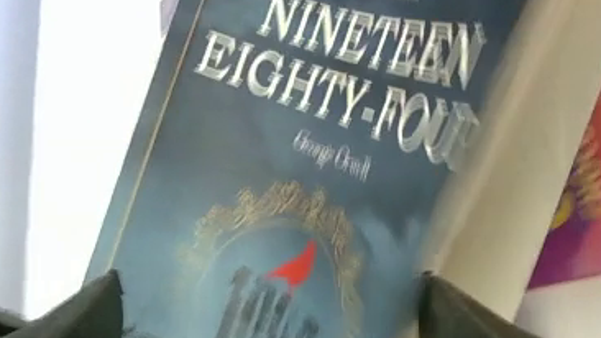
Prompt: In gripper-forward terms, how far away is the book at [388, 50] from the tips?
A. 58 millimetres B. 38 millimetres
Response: A. 58 millimetres

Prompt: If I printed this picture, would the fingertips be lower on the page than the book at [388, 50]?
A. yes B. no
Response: A. yes

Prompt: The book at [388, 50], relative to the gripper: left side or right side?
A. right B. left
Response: A. right

